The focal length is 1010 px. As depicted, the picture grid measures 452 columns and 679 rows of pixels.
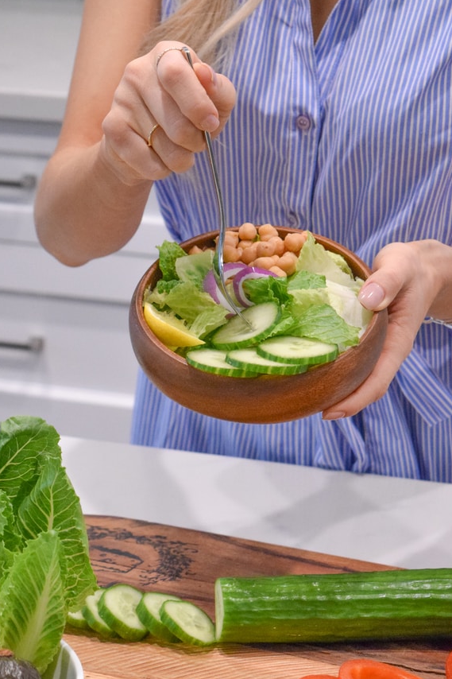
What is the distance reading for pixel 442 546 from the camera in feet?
3.49

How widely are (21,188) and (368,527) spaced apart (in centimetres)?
130

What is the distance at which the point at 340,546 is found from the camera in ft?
3.55

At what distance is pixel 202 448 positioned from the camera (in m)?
1.35

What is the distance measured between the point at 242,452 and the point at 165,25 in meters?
0.54

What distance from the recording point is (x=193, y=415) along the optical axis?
1.34 m

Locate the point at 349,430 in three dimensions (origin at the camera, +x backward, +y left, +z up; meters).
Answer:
(-1.24, -0.15, -0.11)

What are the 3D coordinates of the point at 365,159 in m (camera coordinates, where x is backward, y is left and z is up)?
(-1.20, -0.17, 0.21)

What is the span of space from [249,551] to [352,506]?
6.0 inches

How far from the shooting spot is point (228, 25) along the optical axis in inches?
46.5

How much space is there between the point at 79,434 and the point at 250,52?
4.29 ft

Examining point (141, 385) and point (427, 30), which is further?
point (141, 385)

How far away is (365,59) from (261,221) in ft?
0.77

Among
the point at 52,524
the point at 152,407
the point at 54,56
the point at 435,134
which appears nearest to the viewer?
the point at 52,524

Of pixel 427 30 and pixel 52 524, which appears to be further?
pixel 427 30

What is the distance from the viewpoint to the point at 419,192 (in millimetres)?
1210

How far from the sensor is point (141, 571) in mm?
1035

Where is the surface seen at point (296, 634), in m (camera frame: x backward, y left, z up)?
(-0.92, -0.07, -0.27)

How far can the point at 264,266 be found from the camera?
3.12 feet

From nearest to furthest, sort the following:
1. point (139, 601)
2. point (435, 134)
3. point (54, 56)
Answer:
1. point (139, 601)
2. point (435, 134)
3. point (54, 56)

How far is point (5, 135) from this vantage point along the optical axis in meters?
2.11

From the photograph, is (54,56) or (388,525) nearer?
(388,525)

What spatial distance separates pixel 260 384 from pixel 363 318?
0.43ft
